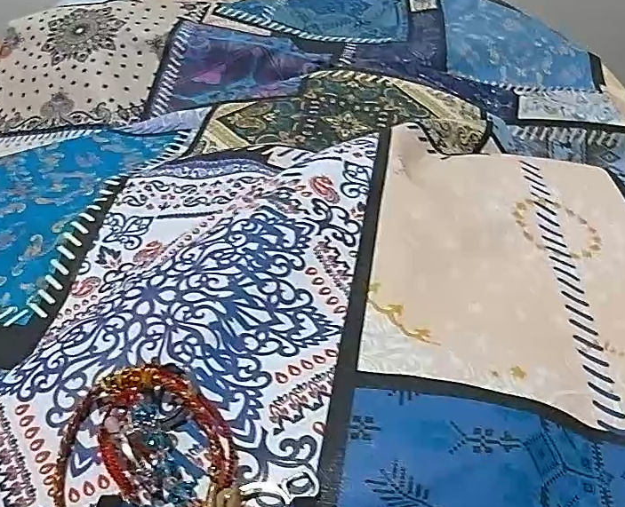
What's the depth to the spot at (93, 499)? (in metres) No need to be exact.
I'd say 0.14 metres.
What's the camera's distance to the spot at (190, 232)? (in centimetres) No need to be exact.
Somewhere near 28 centimetres.
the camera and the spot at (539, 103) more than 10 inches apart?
yep
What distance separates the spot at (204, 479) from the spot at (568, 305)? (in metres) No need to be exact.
roughly 0.18 metres
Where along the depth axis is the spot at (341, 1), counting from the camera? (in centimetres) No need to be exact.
76 centimetres or so.
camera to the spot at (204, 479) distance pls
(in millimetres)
Its depth is about 144 millimetres.
